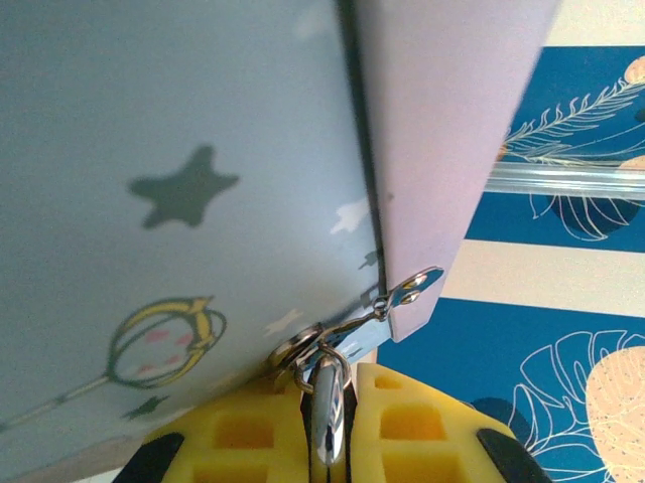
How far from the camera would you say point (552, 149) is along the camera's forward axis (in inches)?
26.25

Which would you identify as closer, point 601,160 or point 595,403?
point 595,403

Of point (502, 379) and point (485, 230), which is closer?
point (502, 379)

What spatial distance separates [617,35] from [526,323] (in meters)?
0.421

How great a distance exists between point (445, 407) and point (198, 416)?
0.044m

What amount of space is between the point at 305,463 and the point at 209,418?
0.021 m

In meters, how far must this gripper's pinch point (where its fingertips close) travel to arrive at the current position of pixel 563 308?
0.686

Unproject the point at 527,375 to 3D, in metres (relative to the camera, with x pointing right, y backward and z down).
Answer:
(0.321, -0.616, 0.212)

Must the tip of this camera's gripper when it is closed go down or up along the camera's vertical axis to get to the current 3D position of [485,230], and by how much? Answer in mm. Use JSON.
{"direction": "up", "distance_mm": 53}

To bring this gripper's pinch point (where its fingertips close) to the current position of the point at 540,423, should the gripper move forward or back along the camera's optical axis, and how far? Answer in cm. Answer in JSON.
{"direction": "forward", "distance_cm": 49.7}

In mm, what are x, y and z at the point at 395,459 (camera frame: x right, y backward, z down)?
(11, -58, 32)

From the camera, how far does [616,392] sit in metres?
0.594

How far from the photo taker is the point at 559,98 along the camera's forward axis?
0.561 meters

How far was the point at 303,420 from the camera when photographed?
67 millimetres

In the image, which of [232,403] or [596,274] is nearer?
[232,403]

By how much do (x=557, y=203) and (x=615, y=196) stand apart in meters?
0.097

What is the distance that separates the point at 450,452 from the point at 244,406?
37mm

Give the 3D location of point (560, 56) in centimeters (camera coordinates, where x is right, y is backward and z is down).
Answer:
(30.2, -49.8, -23.4)

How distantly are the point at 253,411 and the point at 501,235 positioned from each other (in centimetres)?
71.8

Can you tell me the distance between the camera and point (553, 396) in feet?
1.973

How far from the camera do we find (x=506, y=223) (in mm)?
714

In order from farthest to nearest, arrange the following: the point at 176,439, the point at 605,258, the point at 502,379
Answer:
the point at 605,258 > the point at 502,379 > the point at 176,439

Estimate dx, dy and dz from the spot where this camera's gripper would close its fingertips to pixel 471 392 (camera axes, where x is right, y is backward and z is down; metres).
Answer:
(0.230, -0.524, 0.204)

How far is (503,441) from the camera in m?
0.060

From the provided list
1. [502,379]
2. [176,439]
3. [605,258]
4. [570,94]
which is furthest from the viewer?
[605,258]

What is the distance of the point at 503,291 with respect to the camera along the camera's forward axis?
2.199ft

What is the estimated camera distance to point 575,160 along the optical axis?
68.6 centimetres
